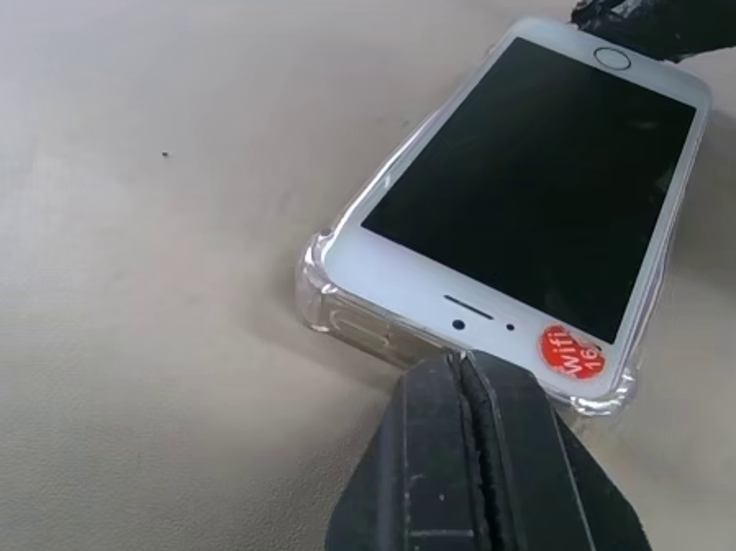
> Tell me the width of the red sticker in the real world. Answer in centimeters. Round it. Just the number.
1
> How far off is the red sticker from the case, in centimeters? Round it. Just the number.
4
